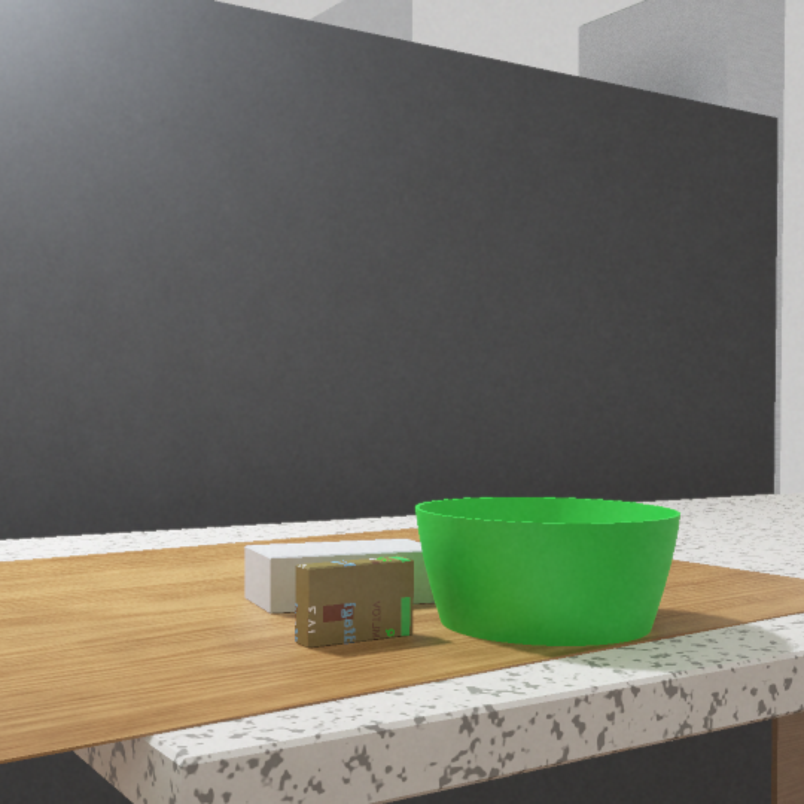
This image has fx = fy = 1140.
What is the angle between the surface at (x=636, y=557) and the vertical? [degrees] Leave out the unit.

11

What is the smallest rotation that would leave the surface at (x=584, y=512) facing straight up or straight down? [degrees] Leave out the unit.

82

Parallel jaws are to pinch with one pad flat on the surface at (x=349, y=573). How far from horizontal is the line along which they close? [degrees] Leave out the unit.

1

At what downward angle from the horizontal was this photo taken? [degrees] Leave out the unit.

0

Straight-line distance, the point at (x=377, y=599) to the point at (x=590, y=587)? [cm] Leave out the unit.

10

